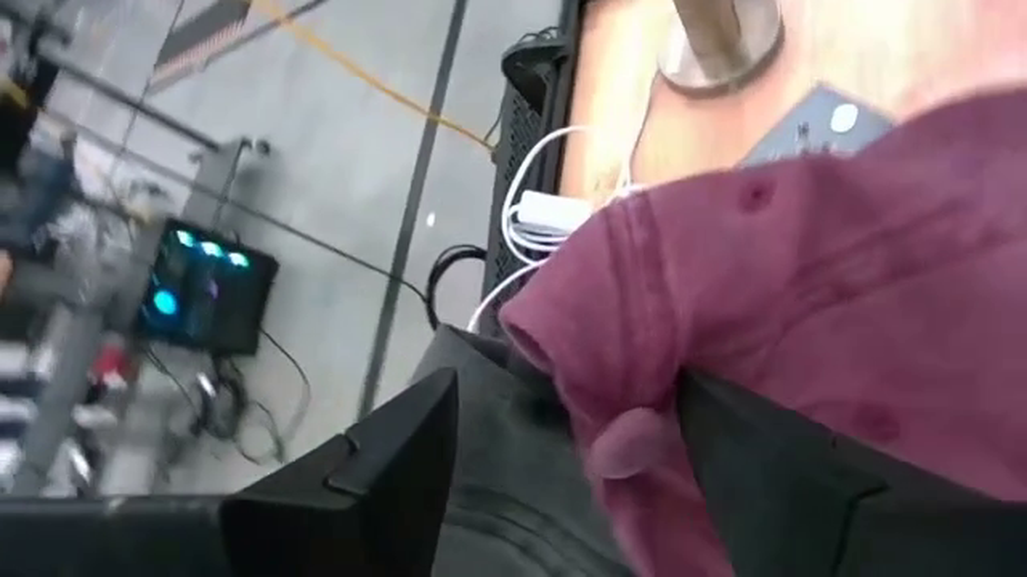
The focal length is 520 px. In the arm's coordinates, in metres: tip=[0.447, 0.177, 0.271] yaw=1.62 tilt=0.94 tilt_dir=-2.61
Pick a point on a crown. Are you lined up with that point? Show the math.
Crown: pixel (634, 441)
Spot straight below the gripper: (573, 387)
Offset right in the image ≈ 0.007 m
Offset up in the image ≈ -0.010 m
Image right, in the arm's axes = (cos(yaw), sin(yaw)) = (cos(1.62), sin(1.62)) = (-0.049, 0.999)
Image up, in the arm's axes = (-sin(yaw), cos(yaw)) = (-0.999, -0.049)
Move = offset right · image right + offset up · image up = 0.007 · (-0.049, 0.999) + (-0.010) · (-0.999, -0.049) = (0.010, 0.007) m
Target = tip + move = (0.447, 0.177) + (0.010, 0.007) = (0.457, 0.184) m
Distance to move = √(0.010² + 0.007²) = 0.012 m
Lined up (within 0.02 m)? 0.012 < 0.02, so yes
